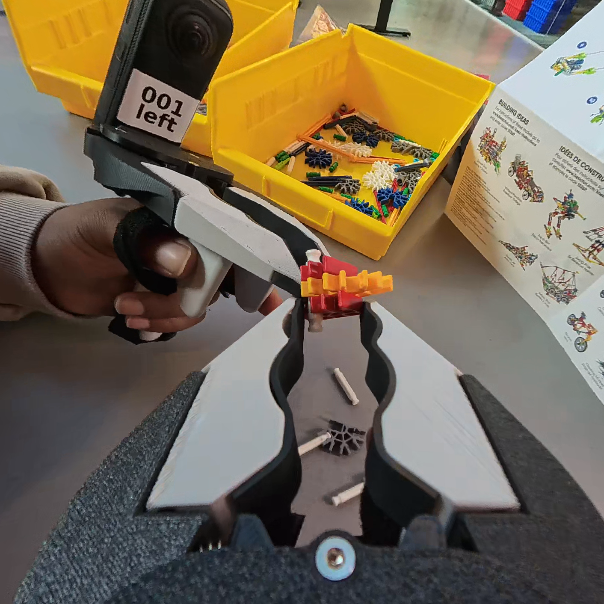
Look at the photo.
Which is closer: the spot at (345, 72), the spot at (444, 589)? spot at (444, 589)
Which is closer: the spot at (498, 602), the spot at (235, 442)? spot at (498, 602)
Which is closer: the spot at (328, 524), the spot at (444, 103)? spot at (328, 524)
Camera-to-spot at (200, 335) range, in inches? 11.6
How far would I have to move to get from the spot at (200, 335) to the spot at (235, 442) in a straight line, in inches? 9.1
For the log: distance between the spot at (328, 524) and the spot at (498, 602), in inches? 7.9
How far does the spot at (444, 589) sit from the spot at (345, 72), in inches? 24.1
